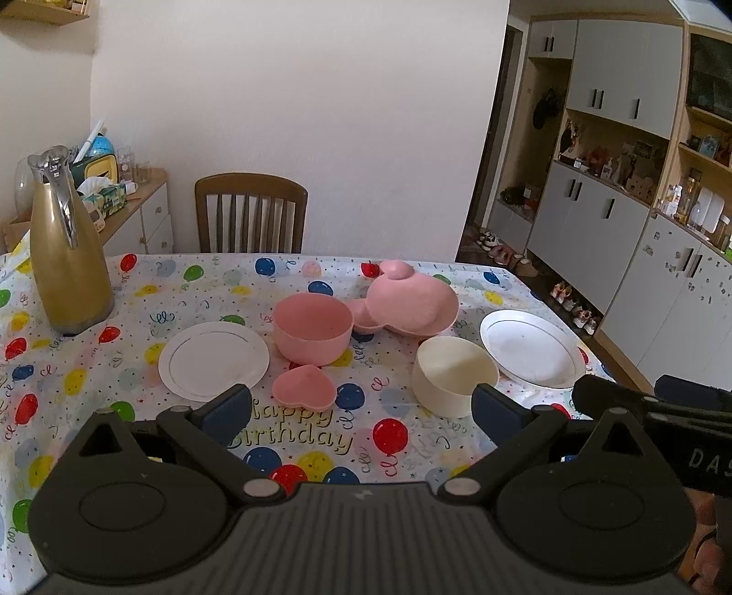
<question>depth of pixel (148,354)
Roughly is fine.</question>
<answer>Depth: 16 inches.</answer>
<question>depth of the small white plate at (213,359)
Roughly is fine.</question>
<answer>Depth: 17 inches.</answer>
<question>depth of the pink heart dish at (304,388)
Roughly is fine.</question>
<answer>Depth: 16 inches.</answer>
<question>depth of pixel (513,303)
Roughly is fine.</question>
<answer>Depth: 27 inches.</answer>
<question>depth of pixel (593,193)
Roughly is fine.</question>
<answer>Depth: 76 inches.</answer>
<question>depth of pixel (442,208)
Roughly is fine.</question>
<answer>Depth: 58 inches.</answer>
<question>Checking: how far is pixel (174,129) from my camera right now? Roughly is fine.</question>
<answer>I'd estimate 40 inches.</answer>
